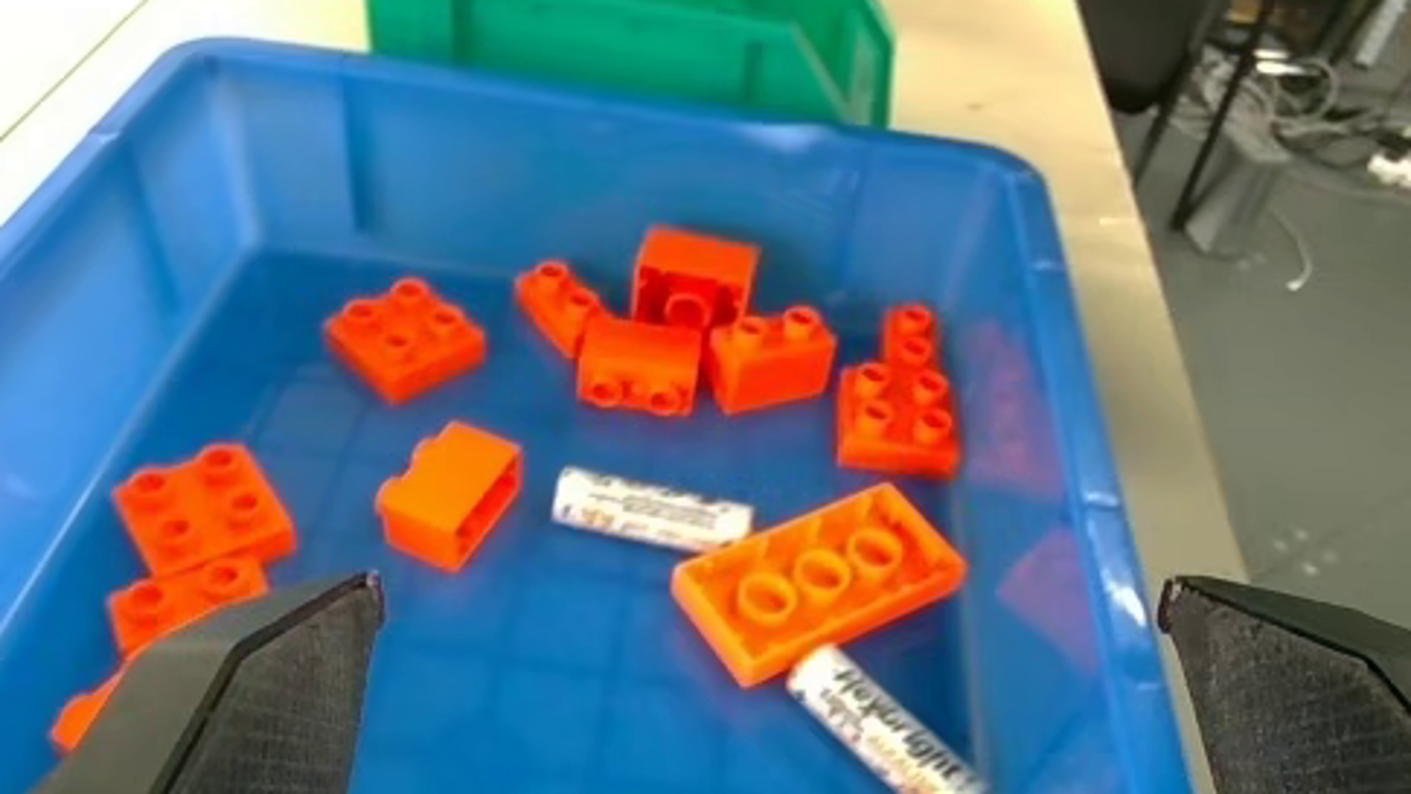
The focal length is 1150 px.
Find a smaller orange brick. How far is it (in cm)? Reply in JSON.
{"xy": [458, 484], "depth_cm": 25.6}
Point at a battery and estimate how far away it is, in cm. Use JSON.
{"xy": [833, 687], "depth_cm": 23.0}
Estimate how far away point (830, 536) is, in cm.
26.2
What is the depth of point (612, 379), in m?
0.289
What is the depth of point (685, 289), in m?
0.298
